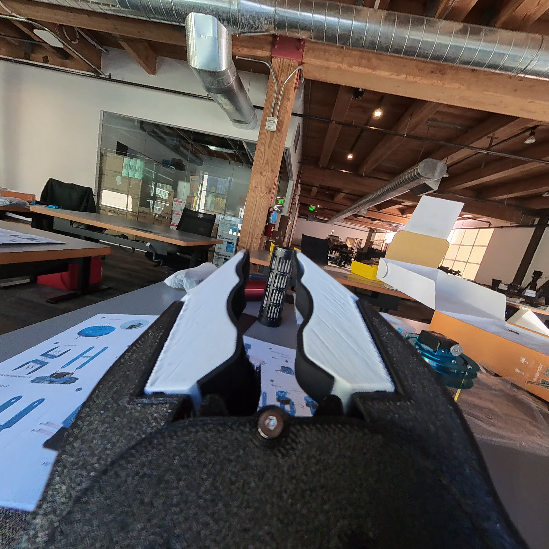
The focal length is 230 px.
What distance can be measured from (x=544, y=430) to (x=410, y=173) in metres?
5.192

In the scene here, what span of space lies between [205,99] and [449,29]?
3505 mm

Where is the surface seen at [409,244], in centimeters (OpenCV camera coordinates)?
(83.9, -19.0, 143.7)

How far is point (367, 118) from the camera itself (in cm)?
446.2

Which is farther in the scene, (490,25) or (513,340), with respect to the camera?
(490,25)

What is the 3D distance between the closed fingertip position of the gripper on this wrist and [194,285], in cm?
47.6

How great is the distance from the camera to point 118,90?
412.2cm

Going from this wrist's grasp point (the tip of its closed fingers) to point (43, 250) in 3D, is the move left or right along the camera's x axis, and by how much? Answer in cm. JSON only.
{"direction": "left", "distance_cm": 69.9}

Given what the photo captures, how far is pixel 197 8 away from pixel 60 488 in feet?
10.827

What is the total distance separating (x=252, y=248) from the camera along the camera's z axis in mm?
2881

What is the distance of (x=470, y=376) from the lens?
34.7cm

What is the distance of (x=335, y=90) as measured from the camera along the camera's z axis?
12.796 ft

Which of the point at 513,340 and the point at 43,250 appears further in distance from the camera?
the point at 43,250

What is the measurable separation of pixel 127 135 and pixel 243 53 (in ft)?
10.106

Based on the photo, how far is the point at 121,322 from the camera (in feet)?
1.256

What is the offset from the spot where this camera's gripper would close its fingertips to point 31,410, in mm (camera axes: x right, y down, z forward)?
(-213, 133, 49)

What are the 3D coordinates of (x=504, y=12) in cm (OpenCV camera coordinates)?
(201.9, -229.4, 201.9)

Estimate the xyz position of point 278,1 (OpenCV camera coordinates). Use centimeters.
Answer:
(3.4, -241.0, 203.2)

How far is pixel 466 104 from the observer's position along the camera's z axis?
8.390 feet

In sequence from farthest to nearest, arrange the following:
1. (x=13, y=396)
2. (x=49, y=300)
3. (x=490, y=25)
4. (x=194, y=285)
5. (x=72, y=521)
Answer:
(x=490, y=25) > (x=49, y=300) > (x=194, y=285) > (x=13, y=396) > (x=72, y=521)

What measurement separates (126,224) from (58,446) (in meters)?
1.981

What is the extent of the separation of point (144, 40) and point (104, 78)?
1.084m

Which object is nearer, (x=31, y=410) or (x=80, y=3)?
(x=31, y=410)

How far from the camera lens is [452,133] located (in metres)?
4.312

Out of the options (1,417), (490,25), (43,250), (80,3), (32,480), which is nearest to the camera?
(32,480)

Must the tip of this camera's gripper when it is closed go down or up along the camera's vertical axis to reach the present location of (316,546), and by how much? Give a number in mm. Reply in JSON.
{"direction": "down", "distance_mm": 58}

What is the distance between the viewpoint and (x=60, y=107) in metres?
4.299
